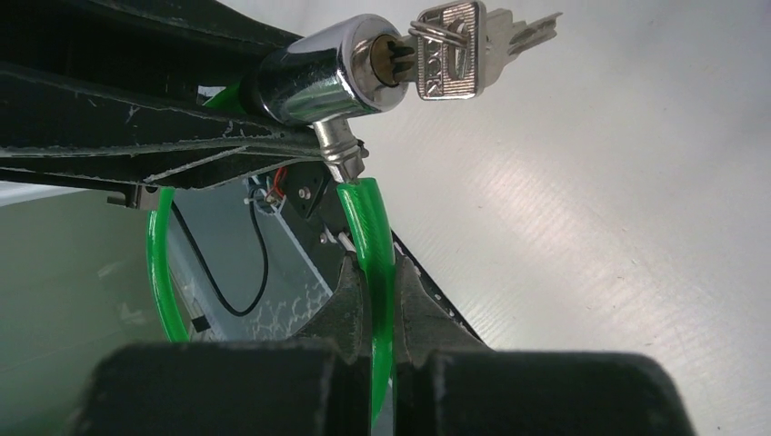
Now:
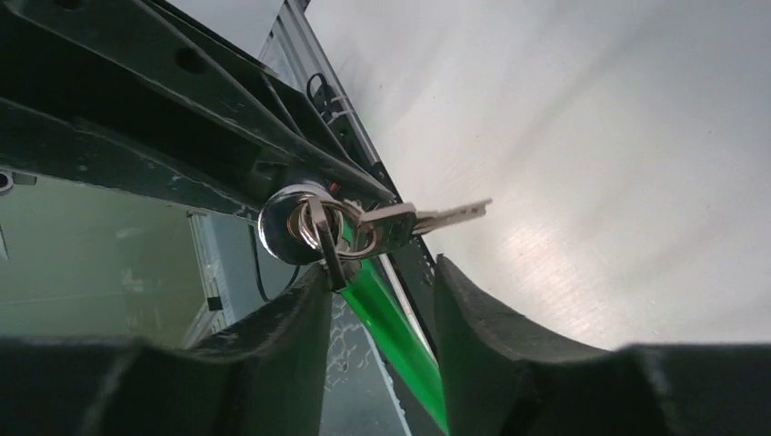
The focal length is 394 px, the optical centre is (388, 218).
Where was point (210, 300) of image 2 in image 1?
[195, 321]
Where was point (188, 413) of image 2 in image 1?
on the gripper
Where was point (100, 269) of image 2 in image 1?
[92, 311]
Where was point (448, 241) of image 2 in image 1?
[403, 211]
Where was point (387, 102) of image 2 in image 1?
hidden
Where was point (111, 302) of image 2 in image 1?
[113, 340]
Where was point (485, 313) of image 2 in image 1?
on the gripper
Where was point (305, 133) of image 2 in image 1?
moved
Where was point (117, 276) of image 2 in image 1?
[112, 314]
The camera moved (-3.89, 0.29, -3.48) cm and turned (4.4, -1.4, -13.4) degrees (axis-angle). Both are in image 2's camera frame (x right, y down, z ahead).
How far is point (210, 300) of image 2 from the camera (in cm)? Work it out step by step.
Same point in image 1: (195, 321)
Lens distortion: small
Without the rotation = (195, 321) rotated by (-4.4, 1.4, 13.4) degrees = (181, 305)
Shift in x = 181 - 210 = -29 px
Pixels from centre = 181 - 388 = -207 px
Depth = (focal length · move right - pixels from centre · move ahead) / shift = (394 · (-3.89) - (-207) · (-3.48)) / (-29) = (-1532.66 - 720.36) / (-29) = -2253.02 / (-29) = 77.7 cm
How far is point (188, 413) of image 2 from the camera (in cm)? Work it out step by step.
Same point in image 1: it moves with the camera, so can't triangulate
Depth by eye ≈ 4.4 cm
